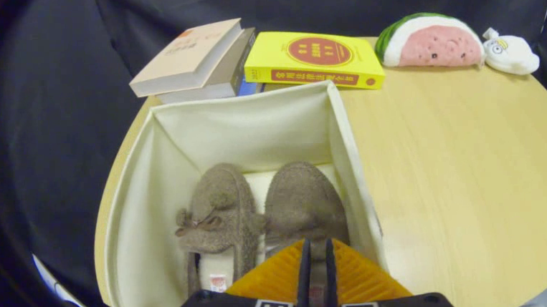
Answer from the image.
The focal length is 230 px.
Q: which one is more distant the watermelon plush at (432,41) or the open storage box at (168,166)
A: The watermelon plush is the more distant one.
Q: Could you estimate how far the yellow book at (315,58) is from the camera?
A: The camera is 40.3cm from the yellow book at (315,58).
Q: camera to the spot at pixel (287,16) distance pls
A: The spot at pixel (287,16) sits about 61.2cm away.
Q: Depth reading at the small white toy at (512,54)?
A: It's 29.8cm away.
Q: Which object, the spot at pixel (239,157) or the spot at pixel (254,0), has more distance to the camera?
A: That's the spot at pixel (254,0).
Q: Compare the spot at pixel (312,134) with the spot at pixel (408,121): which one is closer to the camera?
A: The spot at pixel (312,134), I think.
